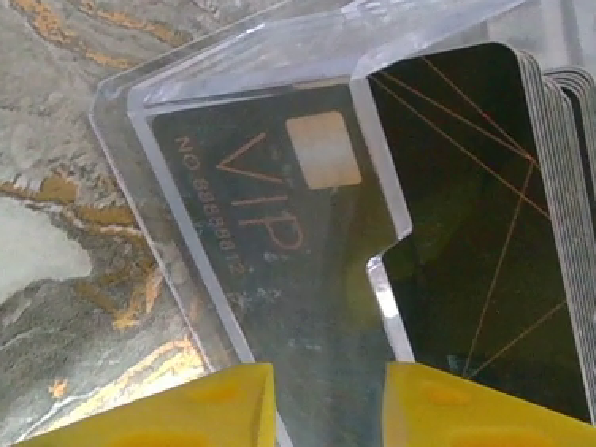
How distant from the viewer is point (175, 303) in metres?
0.11

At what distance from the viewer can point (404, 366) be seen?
0.09 metres

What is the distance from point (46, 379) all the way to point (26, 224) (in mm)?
26

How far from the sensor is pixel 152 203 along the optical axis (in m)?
0.11

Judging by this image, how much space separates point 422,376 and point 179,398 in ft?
0.10

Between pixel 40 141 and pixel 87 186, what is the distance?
10 mm

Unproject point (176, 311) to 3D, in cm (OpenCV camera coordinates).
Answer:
(-2.2, 1.6, 11.5)

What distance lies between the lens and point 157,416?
0.08 metres

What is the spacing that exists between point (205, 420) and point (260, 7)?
0.07 metres

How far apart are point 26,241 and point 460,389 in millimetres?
67

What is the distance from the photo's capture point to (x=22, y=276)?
9.8 cm

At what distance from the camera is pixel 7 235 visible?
9.6 centimetres

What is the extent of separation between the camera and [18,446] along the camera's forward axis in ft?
0.23

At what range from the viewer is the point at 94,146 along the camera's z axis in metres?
0.10

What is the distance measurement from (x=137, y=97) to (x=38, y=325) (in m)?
0.04

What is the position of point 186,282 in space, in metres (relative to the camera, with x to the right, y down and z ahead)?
(-0.020, 0.011, 0.114)

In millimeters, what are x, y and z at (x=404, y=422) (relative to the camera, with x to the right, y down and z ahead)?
(12, 22, 73)

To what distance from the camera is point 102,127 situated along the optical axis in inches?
3.94
